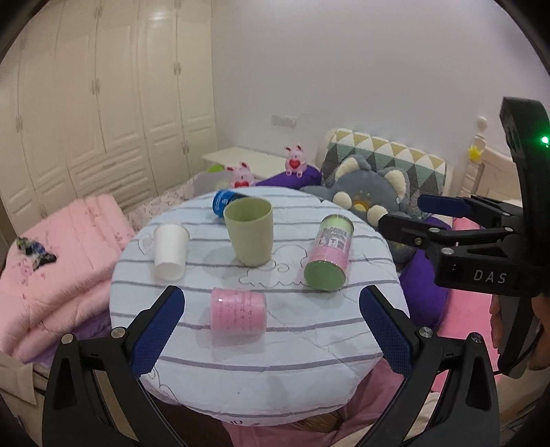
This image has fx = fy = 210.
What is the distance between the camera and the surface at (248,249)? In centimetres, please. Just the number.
34.0
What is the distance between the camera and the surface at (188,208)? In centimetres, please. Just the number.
53.2
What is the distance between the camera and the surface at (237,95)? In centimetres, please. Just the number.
165.7
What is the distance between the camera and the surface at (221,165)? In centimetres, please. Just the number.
157.3
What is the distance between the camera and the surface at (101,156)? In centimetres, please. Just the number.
132.3
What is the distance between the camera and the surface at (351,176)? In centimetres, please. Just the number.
92.3
